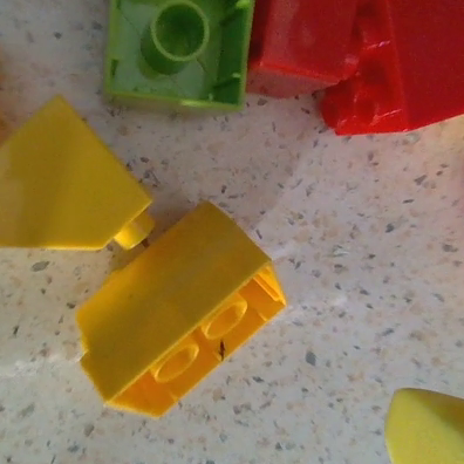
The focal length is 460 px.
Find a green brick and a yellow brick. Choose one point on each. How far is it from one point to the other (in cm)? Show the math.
Green brick: at (178, 33), depth ~ 10.6 cm
Yellow brick: at (178, 308), depth ~ 10.0 cm
Difference in the image plane ~ 6.3 cm
Depth difference = 10.6 - 10.0 = 0.6 cm
Distance = sqrt(difference in the image plane**2 + depth difference**2) = sqrt(6.3**2 + 0.6**2) = 6.3 cm
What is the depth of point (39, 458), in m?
0.135
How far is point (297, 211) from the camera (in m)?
0.137
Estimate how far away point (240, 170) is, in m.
0.131
